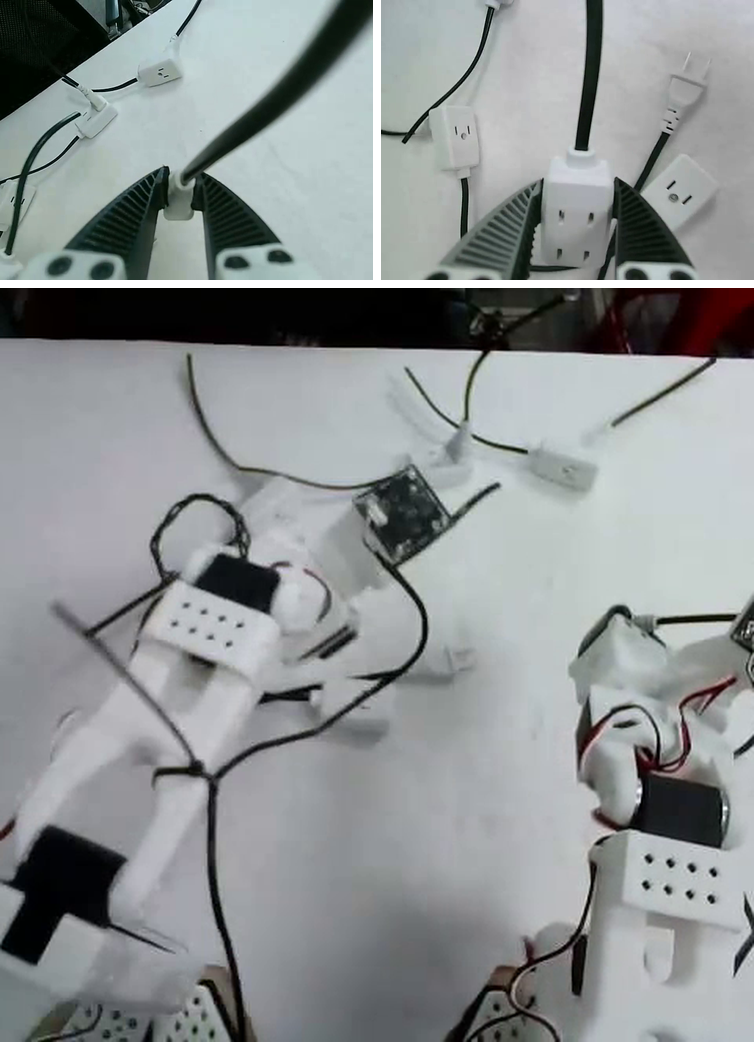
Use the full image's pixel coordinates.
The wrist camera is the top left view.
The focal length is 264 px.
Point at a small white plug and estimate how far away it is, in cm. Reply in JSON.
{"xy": [177, 202], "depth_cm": 12.5}
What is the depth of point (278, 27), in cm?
27.2
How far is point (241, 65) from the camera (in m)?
0.273
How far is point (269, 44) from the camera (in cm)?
26.8
